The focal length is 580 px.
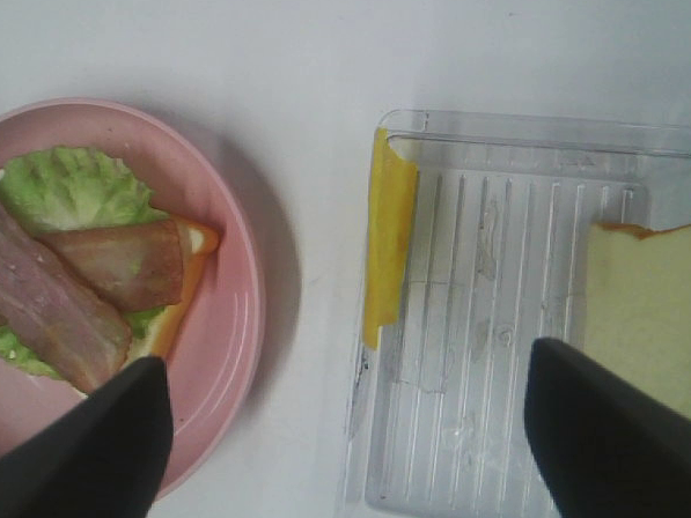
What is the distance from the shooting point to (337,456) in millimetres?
300

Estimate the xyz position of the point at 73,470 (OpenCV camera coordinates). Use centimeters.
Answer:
(-3.7, 2.9, 8.0)

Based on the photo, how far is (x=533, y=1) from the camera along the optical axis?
28.4 cm

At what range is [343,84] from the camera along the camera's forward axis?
29.9 centimetres

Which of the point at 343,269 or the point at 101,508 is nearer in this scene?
the point at 101,508

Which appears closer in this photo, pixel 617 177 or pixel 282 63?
pixel 617 177

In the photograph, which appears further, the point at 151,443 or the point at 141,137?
the point at 141,137

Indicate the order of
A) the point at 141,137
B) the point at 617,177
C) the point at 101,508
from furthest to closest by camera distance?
the point at 141,137 → the point at 617,177 → the point at 101,508

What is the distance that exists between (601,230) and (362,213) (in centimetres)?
11.2

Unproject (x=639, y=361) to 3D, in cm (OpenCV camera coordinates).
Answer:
(11.1, 3.8, 22.4)

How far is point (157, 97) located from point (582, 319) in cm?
24.8

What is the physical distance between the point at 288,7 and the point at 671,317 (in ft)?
0.76

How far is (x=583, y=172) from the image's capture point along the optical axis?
28.0 cm

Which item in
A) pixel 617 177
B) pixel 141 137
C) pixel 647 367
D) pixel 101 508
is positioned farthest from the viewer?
pixel 141 137

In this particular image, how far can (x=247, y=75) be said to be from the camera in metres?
0.31

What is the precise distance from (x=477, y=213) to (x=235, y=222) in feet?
0.40

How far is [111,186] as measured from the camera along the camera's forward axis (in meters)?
0.29

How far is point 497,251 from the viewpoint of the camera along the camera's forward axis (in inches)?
11.28

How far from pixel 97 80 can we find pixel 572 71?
0.25 metres

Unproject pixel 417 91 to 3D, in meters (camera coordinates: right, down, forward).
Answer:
(0.037, -0.085, 0.293)

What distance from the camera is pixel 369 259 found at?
230 mm

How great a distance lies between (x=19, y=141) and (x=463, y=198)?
23.7 centimetres

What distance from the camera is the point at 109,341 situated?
0.28m
